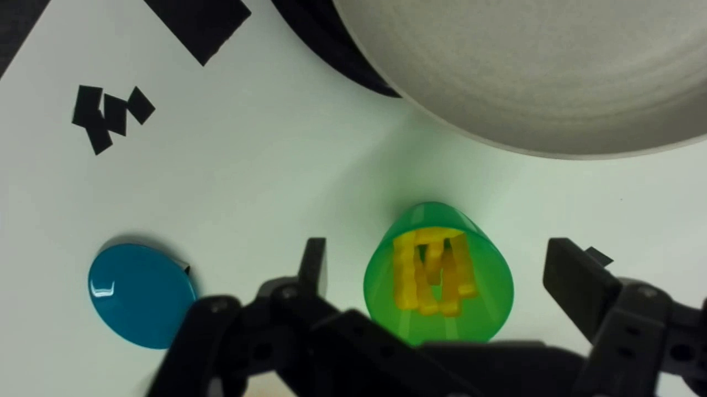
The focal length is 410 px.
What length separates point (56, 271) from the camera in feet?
1.132

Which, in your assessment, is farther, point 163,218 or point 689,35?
point 163,218

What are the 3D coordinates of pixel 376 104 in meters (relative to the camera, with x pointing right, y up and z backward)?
(0.014, 0.061, -0.261)

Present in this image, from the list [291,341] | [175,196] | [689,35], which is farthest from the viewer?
[175,196]

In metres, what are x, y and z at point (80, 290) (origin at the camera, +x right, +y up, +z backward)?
(-0.235, -0.078, -0.348)

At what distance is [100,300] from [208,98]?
0.198m

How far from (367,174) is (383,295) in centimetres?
8.5

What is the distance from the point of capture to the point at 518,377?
85 mm

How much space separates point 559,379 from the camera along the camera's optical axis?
8.4 cm

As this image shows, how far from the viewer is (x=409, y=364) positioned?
79 mm

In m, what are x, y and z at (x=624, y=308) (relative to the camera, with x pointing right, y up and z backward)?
(0.067, -0.027, -0.100)

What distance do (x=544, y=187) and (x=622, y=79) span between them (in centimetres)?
8.1

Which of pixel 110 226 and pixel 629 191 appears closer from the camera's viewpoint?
pixel 629 191

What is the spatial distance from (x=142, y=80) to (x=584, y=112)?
275 millimetres

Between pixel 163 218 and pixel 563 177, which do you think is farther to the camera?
pixel 163 218

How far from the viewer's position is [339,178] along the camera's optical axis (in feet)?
0.923

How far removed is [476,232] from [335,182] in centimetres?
10.6

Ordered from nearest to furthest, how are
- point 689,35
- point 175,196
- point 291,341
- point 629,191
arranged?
1. point 291,341
2. point 689,35
3. point 629,191
4. point 175,196

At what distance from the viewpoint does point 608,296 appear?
117mm

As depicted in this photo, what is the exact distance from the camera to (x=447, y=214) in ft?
0.795

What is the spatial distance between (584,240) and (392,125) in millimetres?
149

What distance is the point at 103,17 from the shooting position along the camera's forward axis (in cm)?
26.9

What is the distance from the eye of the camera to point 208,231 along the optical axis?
1.018 ft
